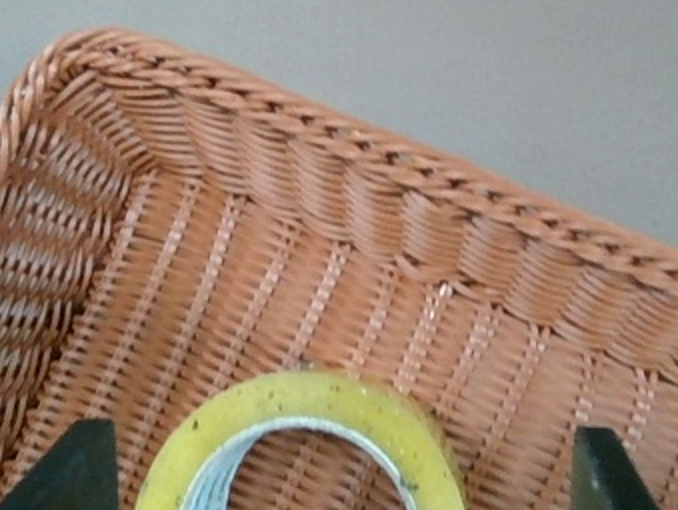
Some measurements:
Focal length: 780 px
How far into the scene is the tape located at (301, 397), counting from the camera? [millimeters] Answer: 271
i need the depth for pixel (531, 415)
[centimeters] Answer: 30.7
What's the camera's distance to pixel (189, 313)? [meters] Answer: 0.332
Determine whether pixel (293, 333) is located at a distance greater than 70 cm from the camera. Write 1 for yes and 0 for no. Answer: 0
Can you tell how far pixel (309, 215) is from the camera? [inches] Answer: 12.6
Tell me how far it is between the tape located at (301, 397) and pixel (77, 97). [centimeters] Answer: 14.2
